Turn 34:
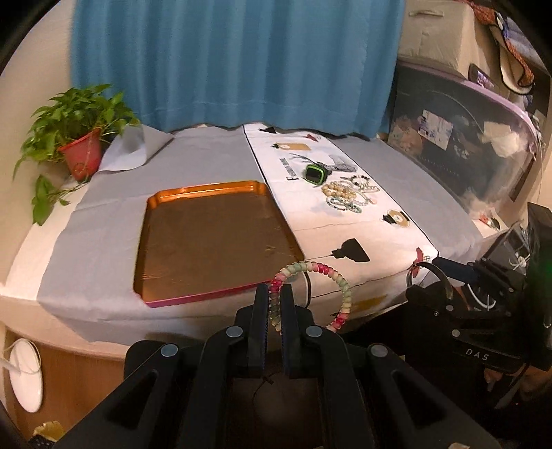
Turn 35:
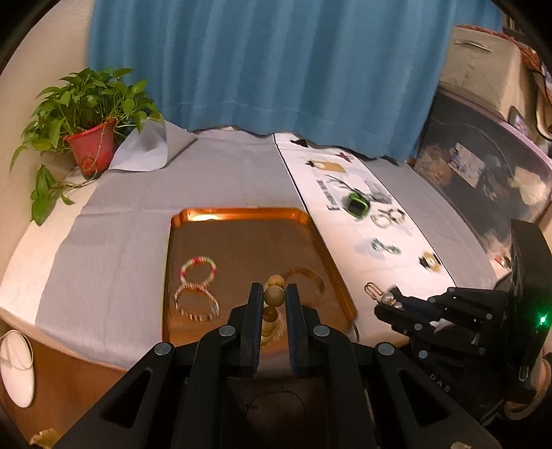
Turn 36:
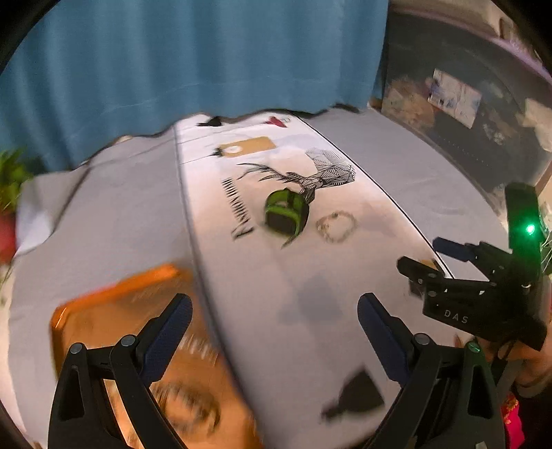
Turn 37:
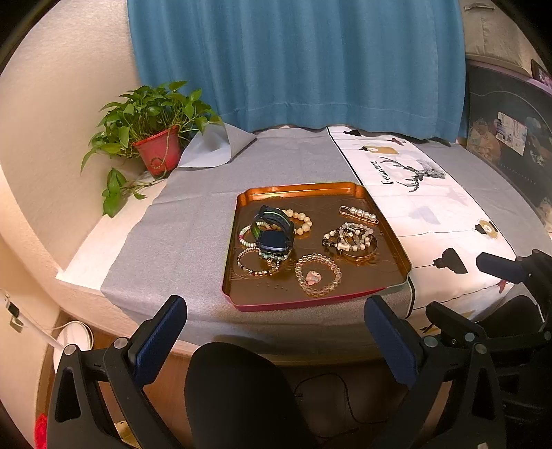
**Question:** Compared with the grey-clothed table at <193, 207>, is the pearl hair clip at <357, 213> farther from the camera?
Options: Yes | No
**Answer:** No

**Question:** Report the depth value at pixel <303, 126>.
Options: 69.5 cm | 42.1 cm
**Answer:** 69.5 cm

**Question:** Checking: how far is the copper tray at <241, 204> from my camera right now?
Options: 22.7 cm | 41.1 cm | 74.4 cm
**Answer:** 41.1 cm

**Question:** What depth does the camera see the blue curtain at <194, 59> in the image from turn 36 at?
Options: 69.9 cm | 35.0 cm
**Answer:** 35.0 cm

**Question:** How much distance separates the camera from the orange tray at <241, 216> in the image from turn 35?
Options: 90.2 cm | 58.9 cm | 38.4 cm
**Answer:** 38.4 cm

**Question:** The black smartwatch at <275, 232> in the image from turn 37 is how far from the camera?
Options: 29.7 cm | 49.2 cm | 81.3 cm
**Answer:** 29.7 cm

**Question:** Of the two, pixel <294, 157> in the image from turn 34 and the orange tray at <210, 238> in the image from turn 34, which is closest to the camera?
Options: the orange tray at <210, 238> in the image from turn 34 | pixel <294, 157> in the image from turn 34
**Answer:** the orange tray at <210, 238> in the image from turn 34

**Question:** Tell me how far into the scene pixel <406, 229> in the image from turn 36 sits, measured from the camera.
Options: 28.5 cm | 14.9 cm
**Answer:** 28.5 cm

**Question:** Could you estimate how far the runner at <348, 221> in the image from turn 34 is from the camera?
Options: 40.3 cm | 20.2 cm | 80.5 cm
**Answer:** 40.3 cm

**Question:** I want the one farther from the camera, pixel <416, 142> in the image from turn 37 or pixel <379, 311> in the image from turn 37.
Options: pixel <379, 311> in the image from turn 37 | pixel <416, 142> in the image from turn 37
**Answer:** pixel <416, 142> in the image from turn 37

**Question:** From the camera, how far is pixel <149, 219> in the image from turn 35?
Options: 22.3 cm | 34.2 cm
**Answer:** 34.2 cm

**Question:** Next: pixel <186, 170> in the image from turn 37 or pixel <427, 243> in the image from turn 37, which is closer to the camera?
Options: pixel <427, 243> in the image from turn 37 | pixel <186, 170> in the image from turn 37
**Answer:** pixel <427, 243> in the image from turn 37

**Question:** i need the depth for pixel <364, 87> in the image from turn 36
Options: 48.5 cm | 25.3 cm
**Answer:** 48.5 cm

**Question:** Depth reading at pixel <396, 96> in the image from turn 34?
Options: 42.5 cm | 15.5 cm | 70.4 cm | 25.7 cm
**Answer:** 70.4 cm

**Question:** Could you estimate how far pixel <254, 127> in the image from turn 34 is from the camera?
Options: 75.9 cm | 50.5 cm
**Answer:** 75.9 cm

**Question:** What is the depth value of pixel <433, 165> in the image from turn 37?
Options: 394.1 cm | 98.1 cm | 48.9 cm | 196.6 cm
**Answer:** 48.9 cm

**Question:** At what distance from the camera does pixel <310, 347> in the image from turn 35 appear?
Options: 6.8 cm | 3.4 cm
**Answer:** 6.8 cm

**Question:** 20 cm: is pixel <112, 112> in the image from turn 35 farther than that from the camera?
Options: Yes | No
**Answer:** Yes

